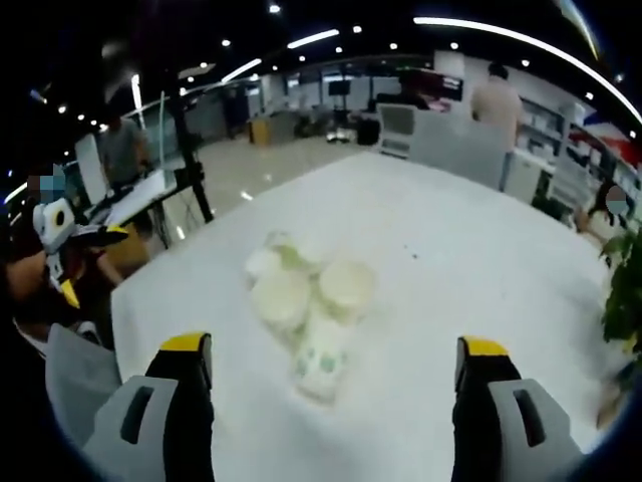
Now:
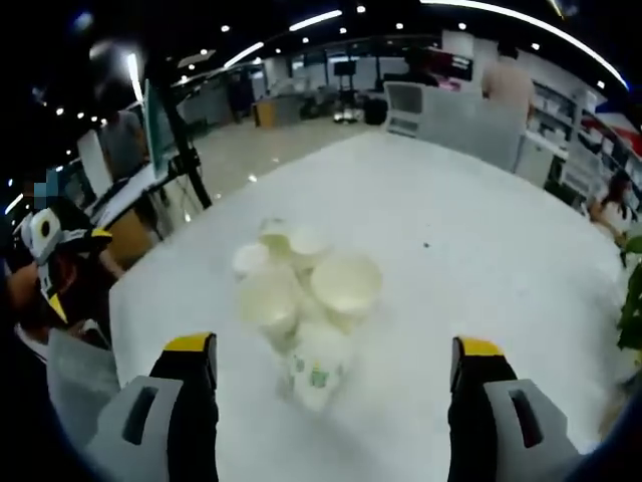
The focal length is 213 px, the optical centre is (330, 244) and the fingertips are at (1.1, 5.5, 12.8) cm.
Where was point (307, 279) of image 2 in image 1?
[315, 283]
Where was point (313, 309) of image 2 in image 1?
[319, 310]
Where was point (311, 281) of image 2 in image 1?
[319, 284]
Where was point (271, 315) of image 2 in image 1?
[285, 312]
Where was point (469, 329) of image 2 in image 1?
[464, 328]
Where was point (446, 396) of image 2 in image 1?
[451, 395]
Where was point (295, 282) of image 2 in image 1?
[305, 284]
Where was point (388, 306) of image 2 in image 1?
[384, 309]
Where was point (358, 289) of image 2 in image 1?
[359, 292]
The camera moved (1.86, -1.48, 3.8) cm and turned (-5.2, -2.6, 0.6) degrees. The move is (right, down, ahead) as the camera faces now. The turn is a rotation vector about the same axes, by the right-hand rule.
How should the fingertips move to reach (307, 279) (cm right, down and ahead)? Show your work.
Same point in image 1: (315, 283)
Lens distortion: small
With the camera's turn undone = (315, 283) rotated by (5.2, 2.6, -0.6) degrees = (325, 263)
Parallax in x = 325 − 307 = 18 px
Pixels from centre = 325 − 330 = -5 px
Depth = (focal length × move right − pixels from centre × move ahead) / parallax = (213 × 1.86 − (-5) × 3.8) / 18 = (396.18 − (-19)) / 18 = 415.18 / 18 = 23.1 cm
Right of the camera = (x − centre x) × depth / focal length = (307 − 330) × 23.1 / 213 = -2.5 cm
Down from the camera = (y − centre y) × depth / focal length = (279 − 244) × 23.1 / 213 = 3.8 cm
Offset = (right, down, depth) − fingertips = (-2.5, 3.8, 23.1) − (1.1, 5.5, 12.8) = (-3.6, -1.7, 10.3) cm
Would closing now pinch that exact spot? no
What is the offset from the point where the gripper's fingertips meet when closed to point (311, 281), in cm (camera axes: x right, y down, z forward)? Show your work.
Same point in image 1: (319, 284)
Lens distortion: small
With the camera's turn undone = (319, 284) rotated by (5.2, 2.6, -0.6) degrees = (329, 264)
Parallax in x = 329 − 311 = 18 px
Pixels from centre = 329 − 330 = -1 px
Depth = (focal length × move right − pixels from centre × move ahead) / parallax = (213 × 1.86 − (-1) × 3.8) / 18 = (396.18 − (-3.8)) / 18 = 399.98 / 18 = 22.2 cm
Right of the camera = (x − centre x) × depth / focal length = (311 − 330) × 22.2 / 213 = -2.0 cm
Down from the camera = (y − centre y) × depth / focal length = (281 − 244) × 22.2 / 213 = 3.9 cm
Offset = (right, down, depth) − fingertips = (-2.0, 3.9, 22.2) − (1.1, 5.5, 12.8) = (-3.1, -1.6, 9.4) cm
Would closing now pinch that exact spot? no
